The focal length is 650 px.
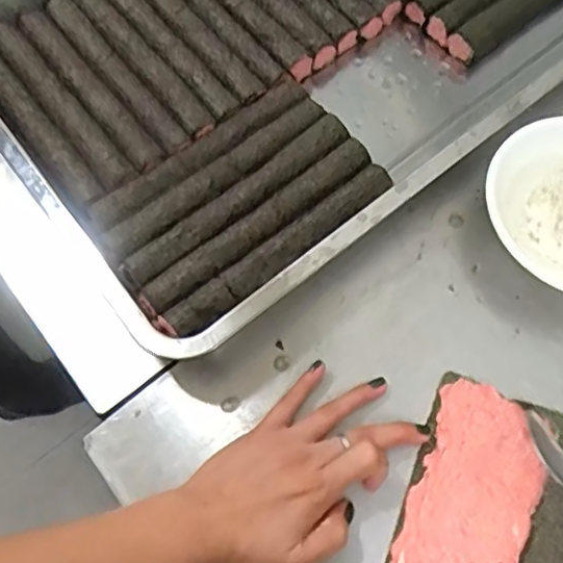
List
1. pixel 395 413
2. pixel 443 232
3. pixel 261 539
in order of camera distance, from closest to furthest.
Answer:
1. pixel 261 539
2. pixel 395 413
3. pixel 443 232

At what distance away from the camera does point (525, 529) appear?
0.416 metres

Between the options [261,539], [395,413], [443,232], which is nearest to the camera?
[261,539]

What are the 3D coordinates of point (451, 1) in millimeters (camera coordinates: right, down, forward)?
(151, -250, 552)

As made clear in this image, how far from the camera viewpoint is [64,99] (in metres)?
0.522

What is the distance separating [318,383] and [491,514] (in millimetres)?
138

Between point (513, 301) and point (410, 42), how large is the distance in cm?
25.4

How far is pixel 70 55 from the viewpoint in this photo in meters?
0.537

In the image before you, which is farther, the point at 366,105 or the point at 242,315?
the point at 366,105

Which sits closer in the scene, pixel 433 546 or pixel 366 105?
pixel 433 546

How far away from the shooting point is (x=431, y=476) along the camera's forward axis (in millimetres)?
433

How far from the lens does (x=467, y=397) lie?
450 mm

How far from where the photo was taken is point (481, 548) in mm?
414

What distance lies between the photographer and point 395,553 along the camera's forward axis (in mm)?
419

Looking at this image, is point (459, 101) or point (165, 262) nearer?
point (165, 262)

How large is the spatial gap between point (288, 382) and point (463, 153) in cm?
21.2

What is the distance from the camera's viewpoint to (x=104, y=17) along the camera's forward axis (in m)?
0.552

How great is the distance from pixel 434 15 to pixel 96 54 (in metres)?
0.295

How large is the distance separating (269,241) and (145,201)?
0.102m

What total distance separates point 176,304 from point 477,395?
218 mm

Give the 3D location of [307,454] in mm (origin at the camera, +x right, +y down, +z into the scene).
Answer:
(17, 107, 417)

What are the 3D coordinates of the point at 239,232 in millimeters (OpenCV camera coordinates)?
(-31, -37, 480)

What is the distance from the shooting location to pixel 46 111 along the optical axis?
20.28 inches
